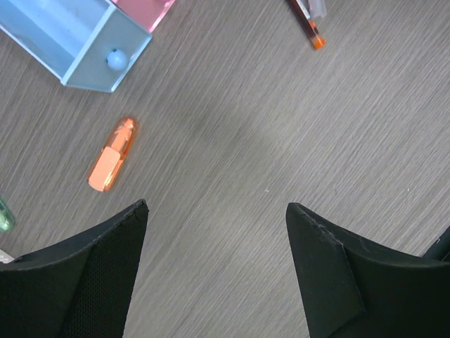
The green pen and the light blue bin: which of them is farther from the lens? Reply in plain English. The green pen, by depth.
Need depth of the orange marker at <105, 170> from the camera. (Unit: inches) Reply in plain English. Looks like 11.5 inches.
Longest visible extent of the orange marker at <105, 170> (inches)? Reply in plain English. I make the orange marker at <105, 170> about 3.4 inches.
